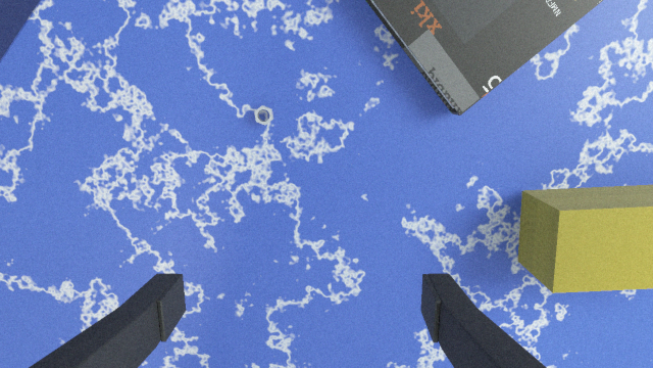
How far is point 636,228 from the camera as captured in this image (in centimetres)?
21.4

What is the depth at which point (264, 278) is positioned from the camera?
264mm

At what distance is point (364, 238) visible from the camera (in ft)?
0.849

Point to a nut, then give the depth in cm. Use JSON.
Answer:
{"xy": [257, 115], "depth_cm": 23.6}

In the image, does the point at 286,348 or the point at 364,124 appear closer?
the point at 364,124

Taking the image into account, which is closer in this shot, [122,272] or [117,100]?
[117,100]

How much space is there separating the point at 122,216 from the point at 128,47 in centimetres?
9.8

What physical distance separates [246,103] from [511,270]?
0.192 meters

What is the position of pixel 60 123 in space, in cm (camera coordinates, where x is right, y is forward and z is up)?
(-15.3, 24.1, 3.5)

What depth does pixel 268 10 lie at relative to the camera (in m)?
0.228

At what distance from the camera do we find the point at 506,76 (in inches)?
8.70

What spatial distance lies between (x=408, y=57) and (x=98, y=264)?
225mm

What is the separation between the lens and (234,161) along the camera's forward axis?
24.7 centimetres

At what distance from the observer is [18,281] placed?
264 millimetres

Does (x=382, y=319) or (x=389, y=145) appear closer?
(x=389, y=145)

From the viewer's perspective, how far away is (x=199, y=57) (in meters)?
0.233

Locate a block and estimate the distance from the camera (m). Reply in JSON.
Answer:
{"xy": [588, 237], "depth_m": 0.215}

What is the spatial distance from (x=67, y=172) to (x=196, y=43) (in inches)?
4.27

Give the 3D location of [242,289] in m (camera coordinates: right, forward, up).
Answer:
(-0.053, 0.266, -0.067)
